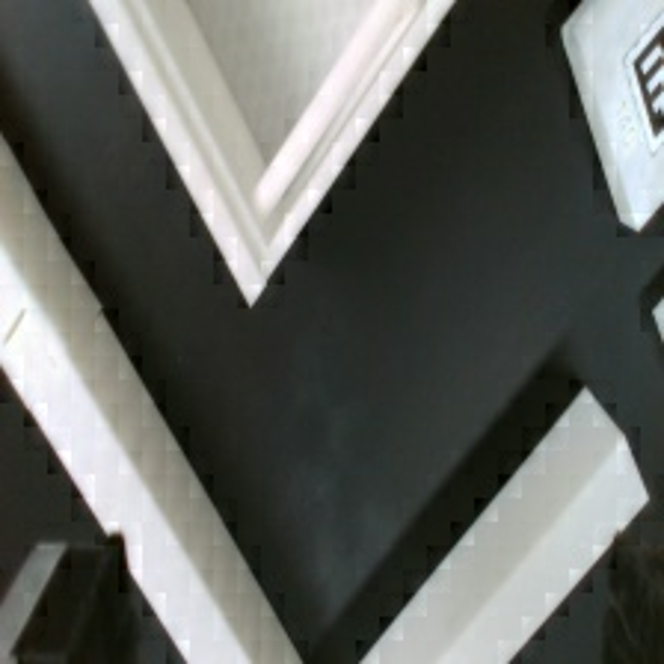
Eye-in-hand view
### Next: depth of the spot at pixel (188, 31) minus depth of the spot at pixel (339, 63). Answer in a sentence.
The gap is 2.7 cm.

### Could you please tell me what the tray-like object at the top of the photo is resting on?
On a dark, flat surface

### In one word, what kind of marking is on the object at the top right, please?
Tag

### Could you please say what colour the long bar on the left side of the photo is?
The long bar on the left is white.

